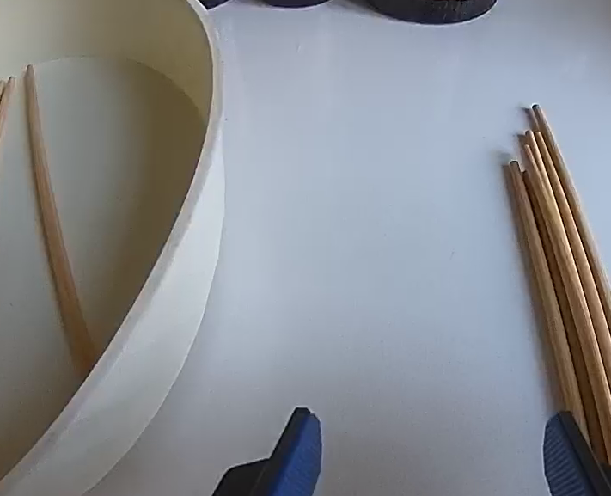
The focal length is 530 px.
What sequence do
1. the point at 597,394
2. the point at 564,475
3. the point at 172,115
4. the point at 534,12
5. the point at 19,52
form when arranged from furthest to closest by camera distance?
1. the point at 534,12
2. the point at 19,52
3. the point at 172,115
4. the point at 597,394
5. the point at 564,475

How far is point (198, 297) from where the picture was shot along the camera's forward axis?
0.603ft

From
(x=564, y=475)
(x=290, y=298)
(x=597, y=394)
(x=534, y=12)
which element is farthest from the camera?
(x=534, y=12)

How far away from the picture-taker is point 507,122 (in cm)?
26.8

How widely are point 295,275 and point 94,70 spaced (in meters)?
0.17

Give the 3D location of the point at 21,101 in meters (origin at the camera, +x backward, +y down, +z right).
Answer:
(-0.275, -0.088, -0.175)

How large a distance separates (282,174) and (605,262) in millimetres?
162

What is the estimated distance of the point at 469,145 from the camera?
0.856ft

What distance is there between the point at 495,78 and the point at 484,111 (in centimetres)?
3.2

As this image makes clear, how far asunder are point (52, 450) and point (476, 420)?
0.15 metres

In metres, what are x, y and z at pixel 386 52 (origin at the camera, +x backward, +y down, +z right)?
(-0.304, -0.119, 0.045)

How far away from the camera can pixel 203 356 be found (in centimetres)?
21.4

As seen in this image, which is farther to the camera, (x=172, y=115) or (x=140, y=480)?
(x=172, y=115)

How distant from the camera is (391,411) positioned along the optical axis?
0.20 metres

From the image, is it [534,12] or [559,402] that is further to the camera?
[534,12]

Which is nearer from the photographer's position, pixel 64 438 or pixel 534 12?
pixel 64 438

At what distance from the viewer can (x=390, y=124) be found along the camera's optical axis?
0.27 meters

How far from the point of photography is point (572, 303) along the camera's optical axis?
20.3 centimetres

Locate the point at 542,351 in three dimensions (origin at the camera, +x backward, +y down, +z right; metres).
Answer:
(-0.201, 0.043, 0.098)

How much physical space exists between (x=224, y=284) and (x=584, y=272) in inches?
6.34

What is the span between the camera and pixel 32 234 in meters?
0.23

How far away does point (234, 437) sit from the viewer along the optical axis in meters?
0.20

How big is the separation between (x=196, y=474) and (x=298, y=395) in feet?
0.17
